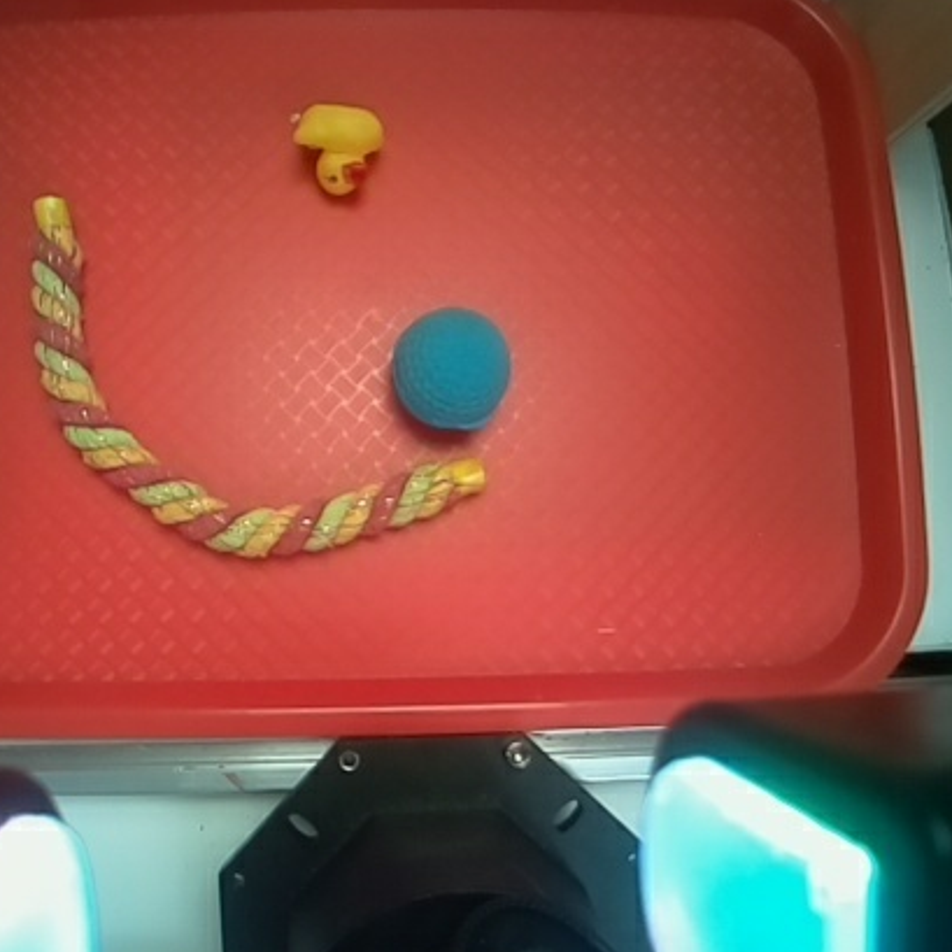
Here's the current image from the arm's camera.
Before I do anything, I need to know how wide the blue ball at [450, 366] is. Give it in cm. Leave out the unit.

4.0

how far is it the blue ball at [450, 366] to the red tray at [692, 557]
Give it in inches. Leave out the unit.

4.6

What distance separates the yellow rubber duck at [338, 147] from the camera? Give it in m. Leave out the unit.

0.270

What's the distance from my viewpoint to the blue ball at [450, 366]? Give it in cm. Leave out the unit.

25.5

